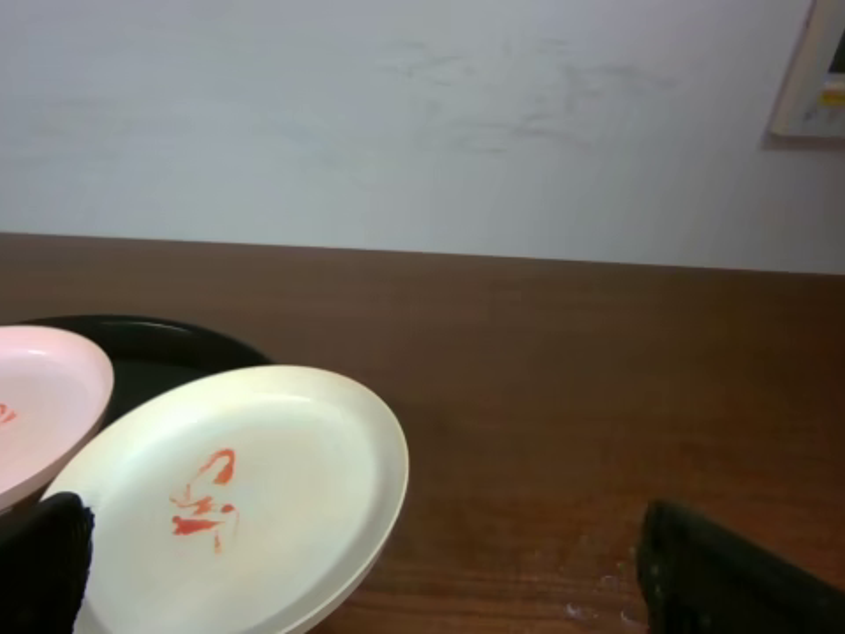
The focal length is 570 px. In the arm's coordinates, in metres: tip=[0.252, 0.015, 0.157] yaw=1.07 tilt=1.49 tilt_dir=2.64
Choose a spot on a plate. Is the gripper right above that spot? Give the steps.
Plate: at (238, 483)
Going straight down, the gripper lands: below the picture
Gap right in the picture ≈ -0.062 m
Gap up in the picture ≈ 0.153 m
Picture right, in the arm's axes = (cos(yaw), sin(yaw)) = (cos(1.07), sin(1.07)) = (0.480, 0.877)
Picture up, in the arm's axes = (-sin(yaw), cos(yaw)) = (-0.877, 0.480)
Move = gap right · picture right + gap up · picture up = -0.062 · (0.480, 0.877) + 0.153 · (-0.877, 0.480) = (-0.164, 0.019) m
Goal = tip + move = (0.252, 0.015) + (-0.164, 0.019) = (0.088, 0.034) m
Length of the move = √((-0.164)² + 0.019²) = 0.165 m
Lined up (within 0.02 m)? 0.165 ≥ 0.02, so no
